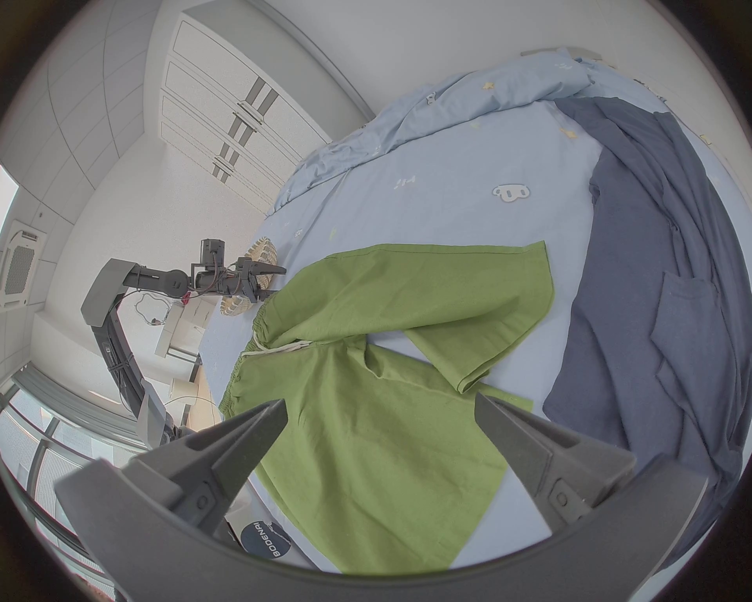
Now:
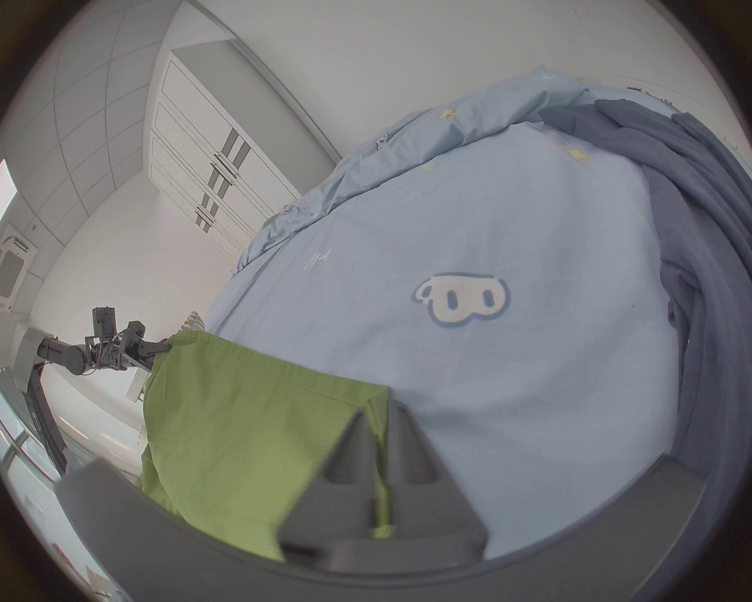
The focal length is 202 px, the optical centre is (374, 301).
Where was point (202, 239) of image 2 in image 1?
[221, 189]
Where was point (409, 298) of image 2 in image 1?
[490, 194]
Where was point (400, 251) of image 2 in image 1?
[475, 175]
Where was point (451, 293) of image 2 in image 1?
[508, 191]
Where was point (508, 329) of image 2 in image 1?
[531, 201]
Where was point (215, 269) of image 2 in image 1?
[235, 218]
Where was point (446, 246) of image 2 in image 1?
[501, 173]
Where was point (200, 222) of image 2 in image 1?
[217, 173]
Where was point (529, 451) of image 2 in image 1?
[543, 229]
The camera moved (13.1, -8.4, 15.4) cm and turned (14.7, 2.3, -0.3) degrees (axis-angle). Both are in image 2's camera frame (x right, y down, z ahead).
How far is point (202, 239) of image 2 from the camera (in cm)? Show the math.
Match in image 1: (221, 189)
Lens distortion: too large to triangulate
Depth by eye ≈ 180.4 cm
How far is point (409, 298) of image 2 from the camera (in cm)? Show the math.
Match in image 1: (490, 194)
Lens distortion: too large to triangulate
Depth by eye ≈ 13.1 cm
